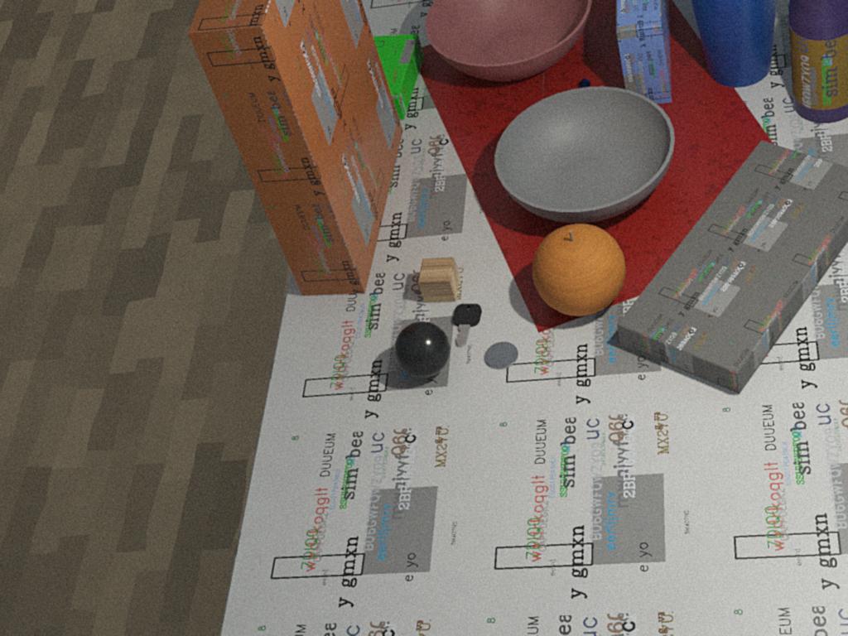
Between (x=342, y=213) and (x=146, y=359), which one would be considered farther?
(x=146, y=359)

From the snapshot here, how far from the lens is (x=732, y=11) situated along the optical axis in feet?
3.838

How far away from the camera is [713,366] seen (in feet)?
3.378

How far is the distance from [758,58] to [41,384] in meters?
1.588

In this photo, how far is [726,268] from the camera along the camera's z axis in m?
1.081

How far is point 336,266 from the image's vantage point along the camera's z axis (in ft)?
3.814

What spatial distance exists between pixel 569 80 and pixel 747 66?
16.1 centimetres

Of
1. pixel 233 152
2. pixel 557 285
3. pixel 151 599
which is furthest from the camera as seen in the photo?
pixel 233 152

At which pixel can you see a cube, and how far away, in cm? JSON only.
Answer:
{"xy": [439, 279], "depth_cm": 114.0}

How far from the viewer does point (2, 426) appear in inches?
95.28

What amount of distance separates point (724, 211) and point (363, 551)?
1.246ft

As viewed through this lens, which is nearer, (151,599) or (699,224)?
(699,224)

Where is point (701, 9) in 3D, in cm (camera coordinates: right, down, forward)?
(22.6, -25.2, 118.7)

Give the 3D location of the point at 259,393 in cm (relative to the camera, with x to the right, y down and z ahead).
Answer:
(-26.4, 12.2, 233.9)

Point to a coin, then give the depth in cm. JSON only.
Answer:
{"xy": [501, 355], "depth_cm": 110.6}

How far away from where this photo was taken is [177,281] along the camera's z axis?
2.554 meters

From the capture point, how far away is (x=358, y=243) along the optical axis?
1171 mm

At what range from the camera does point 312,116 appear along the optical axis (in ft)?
3.524

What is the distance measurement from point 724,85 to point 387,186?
0.988ft
